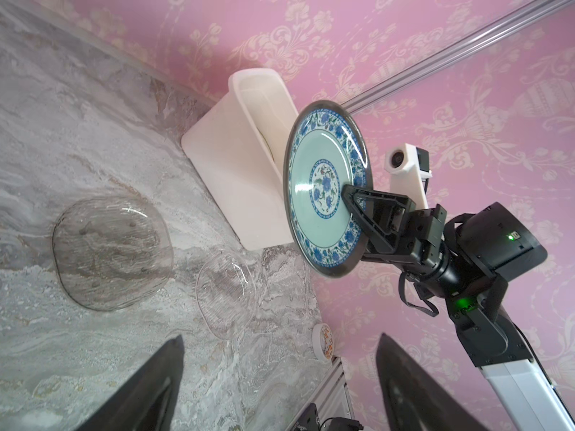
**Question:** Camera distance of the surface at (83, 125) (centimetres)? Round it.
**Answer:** Approx. 34 cm.

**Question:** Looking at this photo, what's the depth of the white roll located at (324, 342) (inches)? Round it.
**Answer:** Approx. 28 in.

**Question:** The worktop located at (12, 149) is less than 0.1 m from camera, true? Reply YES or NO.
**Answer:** NO.

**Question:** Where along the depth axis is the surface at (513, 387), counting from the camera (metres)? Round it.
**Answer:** Approx. 0.29 m.

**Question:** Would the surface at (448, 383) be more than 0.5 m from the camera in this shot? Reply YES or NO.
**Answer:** YES.

